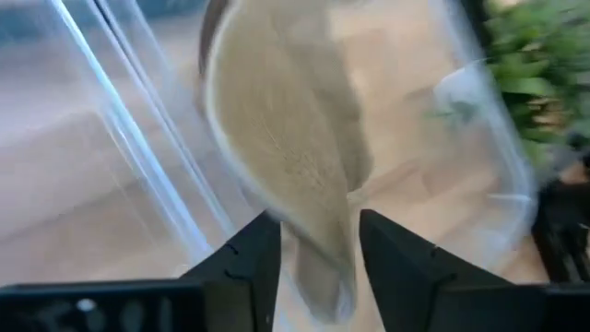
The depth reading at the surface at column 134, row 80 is 27.3 cm.
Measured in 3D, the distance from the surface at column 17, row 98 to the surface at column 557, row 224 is 62.3 cm.
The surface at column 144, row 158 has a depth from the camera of 26.7 cm.
